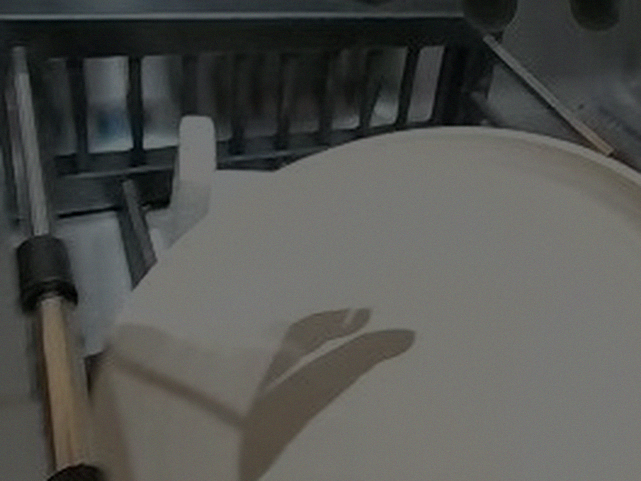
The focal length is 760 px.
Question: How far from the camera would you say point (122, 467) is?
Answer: 25.5 centimeters

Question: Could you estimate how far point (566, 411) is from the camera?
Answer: 26.4 centimeters

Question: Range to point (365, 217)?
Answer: 30.7 centimeters

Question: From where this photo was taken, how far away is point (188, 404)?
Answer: 27.5 centimeters

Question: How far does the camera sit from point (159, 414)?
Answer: 27.1 centimeters

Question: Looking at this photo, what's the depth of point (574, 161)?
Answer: 28.6 centimeters

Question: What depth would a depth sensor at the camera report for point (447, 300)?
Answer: 29.9 centimeters

